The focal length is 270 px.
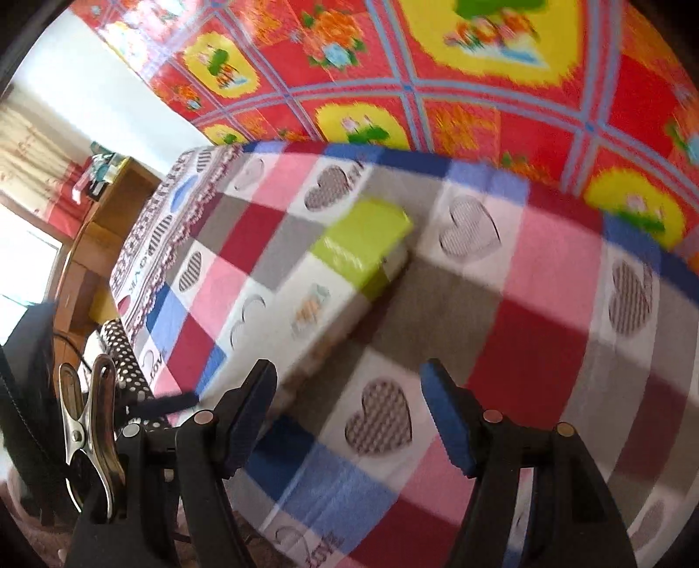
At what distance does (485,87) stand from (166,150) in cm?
85.4

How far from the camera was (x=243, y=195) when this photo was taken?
0.319 m

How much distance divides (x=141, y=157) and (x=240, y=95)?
1020mm

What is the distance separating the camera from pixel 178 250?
345 mm

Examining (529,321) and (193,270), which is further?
(193,270)

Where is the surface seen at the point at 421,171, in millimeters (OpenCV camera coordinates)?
(65, -112, 224)

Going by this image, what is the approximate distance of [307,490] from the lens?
0.166 meters

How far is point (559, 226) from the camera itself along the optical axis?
0.160 meters

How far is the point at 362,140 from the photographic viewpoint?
0.267 meters

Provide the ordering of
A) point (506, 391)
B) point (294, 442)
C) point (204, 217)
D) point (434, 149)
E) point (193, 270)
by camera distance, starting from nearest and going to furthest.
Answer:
point (506, 391), point (294, 442), point (434, 149), point (193, 270), point (204, 217)

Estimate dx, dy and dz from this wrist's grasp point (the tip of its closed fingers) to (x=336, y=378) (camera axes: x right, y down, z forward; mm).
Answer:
(-12, 26, 62)

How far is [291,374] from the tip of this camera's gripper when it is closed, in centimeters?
5.7

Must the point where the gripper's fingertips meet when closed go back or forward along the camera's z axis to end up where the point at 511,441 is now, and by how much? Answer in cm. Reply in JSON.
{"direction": "back", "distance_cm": 6.9}

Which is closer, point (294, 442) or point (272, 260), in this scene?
point (294, 442)

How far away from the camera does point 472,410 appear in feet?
0.257

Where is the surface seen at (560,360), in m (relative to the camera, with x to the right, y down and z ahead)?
(0.139, 0.045, 0.135)

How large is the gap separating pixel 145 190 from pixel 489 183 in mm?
1931

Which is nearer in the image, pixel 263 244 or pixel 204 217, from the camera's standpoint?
pixel 263 244

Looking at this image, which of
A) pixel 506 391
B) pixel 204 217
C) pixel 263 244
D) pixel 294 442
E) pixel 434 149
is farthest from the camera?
pixel 204 217

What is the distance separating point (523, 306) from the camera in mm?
157

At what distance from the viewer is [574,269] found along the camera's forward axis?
0.147 m

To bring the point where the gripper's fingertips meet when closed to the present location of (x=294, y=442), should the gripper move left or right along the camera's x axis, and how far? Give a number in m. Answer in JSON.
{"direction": "left", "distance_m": 0.045}

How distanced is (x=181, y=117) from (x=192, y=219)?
0.237 metres

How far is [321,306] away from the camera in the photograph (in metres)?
0.171

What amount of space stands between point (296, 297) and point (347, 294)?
38mm

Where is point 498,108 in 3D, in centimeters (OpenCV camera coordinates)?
(11.1, -13.9, 14.4)

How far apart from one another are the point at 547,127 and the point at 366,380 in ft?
0.766
